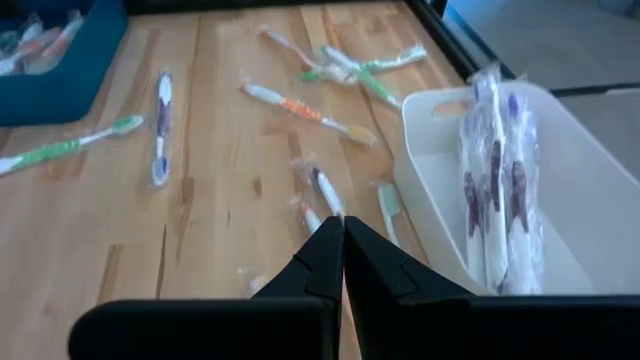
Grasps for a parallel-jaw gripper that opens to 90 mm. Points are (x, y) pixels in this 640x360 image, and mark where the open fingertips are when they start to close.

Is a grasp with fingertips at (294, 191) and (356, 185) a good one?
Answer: Yes

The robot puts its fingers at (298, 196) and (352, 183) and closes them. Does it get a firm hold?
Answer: Yes

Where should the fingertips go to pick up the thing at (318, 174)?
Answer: [[315, 197], [339, 189]]

